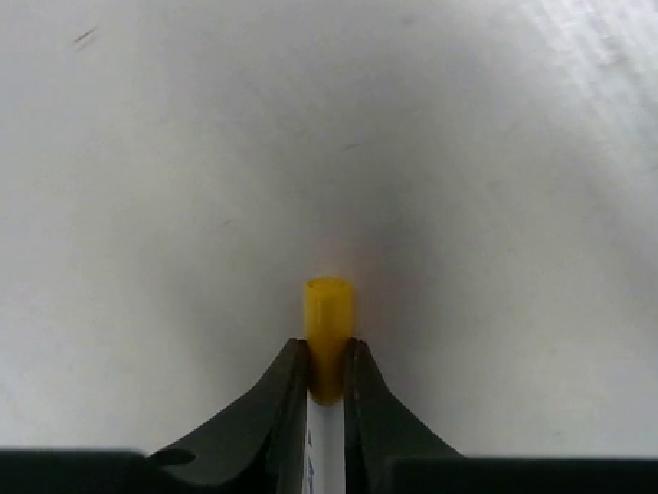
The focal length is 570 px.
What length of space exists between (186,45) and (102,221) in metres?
0.052

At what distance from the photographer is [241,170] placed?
142 mm

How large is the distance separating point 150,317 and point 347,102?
3.22 inches

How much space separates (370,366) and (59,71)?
10.5 cm

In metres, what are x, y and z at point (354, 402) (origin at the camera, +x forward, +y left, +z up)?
(0.100, -0.005, -0.028)

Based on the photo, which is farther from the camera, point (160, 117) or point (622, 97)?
point (160, 117)

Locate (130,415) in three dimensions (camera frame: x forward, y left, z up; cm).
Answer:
(17.4, 6.2, -5.2)

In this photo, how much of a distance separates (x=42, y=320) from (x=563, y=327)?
14.7cm

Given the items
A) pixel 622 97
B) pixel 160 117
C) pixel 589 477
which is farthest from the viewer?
pixel 160 117

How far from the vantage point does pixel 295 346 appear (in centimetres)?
13.7

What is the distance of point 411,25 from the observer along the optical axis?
0.125 meters

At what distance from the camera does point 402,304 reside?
14.4 centimetres

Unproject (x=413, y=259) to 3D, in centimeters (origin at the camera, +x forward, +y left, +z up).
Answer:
(14.0, -2.1, -0.3)

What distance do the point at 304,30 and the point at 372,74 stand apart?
0.058 feet

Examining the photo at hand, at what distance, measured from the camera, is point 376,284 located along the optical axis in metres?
0.144

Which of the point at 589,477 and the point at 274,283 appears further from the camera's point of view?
the point at 274,283

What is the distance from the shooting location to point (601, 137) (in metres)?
0.123

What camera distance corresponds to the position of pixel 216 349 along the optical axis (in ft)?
0.524

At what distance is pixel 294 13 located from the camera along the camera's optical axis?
129 mm

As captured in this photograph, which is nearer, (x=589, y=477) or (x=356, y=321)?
(x=589, y=477)

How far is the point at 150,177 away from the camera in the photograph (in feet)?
0.486

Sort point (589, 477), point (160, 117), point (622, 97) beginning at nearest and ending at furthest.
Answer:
point (589, 477) → point (622, 97) → point (160, 117)

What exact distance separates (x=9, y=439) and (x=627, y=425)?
19.2cm
